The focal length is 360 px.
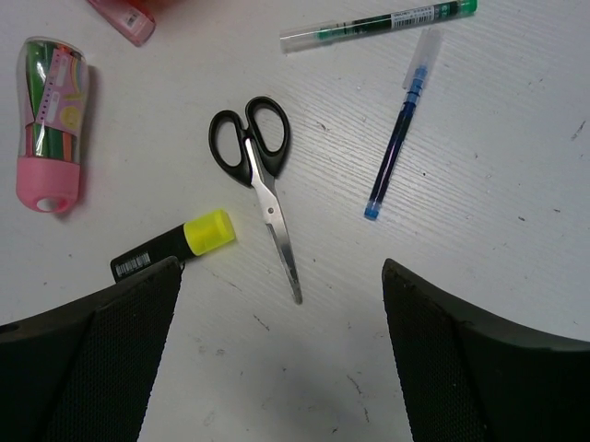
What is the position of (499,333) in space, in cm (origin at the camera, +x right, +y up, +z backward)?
(4.3, -2.3, -7.5)

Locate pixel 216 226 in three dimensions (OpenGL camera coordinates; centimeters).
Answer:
(-5.9, 0.0, -26.8)

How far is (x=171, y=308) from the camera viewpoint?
140 millimetres

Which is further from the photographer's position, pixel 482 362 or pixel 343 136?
pixel 343 136

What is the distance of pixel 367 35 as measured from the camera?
268mm

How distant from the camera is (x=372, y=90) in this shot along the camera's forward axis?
26.5cm

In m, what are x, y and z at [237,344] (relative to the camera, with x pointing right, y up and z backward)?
(-0.044, -0.090, -0.274)

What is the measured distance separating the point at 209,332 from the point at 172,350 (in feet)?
0.115

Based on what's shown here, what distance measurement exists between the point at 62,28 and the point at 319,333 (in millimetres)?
352

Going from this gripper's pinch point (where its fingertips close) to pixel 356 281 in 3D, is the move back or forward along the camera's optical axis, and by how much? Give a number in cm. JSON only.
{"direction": "forward", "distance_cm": 11.0}

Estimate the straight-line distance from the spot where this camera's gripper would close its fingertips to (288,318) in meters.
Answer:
0.129

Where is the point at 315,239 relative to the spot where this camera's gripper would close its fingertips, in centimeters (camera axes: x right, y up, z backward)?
(2.1, 0.7, -11.7)

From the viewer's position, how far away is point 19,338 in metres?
0.068

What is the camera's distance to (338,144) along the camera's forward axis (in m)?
0.268

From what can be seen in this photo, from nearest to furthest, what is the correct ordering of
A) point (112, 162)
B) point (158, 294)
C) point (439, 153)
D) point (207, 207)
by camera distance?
1. point (158, 294)
2. point (439, 153)
3. point (207, 207)
4. point (112, 162)

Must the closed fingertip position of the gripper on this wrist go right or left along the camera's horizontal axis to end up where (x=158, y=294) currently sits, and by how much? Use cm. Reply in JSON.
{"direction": "left", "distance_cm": 4.1}

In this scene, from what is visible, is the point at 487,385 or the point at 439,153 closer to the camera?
the point at 487,385

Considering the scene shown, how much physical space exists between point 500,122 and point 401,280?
0.607 ft

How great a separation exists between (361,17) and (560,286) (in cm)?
23.5

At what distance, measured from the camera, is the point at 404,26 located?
263 mm

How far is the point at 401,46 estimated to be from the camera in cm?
26.2

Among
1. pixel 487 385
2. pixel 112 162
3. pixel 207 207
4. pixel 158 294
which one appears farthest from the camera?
pixel 112 162

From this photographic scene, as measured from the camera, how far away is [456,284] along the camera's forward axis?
0.245m

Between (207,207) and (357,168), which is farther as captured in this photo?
(207,207)

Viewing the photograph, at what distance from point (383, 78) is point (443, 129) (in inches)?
2.28

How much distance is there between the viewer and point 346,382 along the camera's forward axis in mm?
257

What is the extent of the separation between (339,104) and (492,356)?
0.234m
